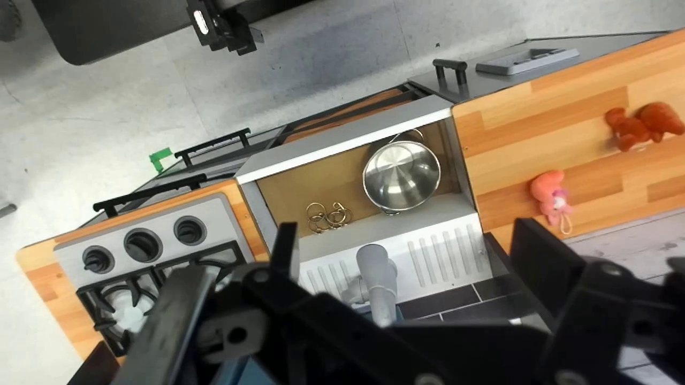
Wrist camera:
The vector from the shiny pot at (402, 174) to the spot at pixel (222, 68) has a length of 68.8 centimeters.
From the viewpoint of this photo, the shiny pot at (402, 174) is 63.7 centimeters away.
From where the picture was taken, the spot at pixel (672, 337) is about 11.2 centimeters away.
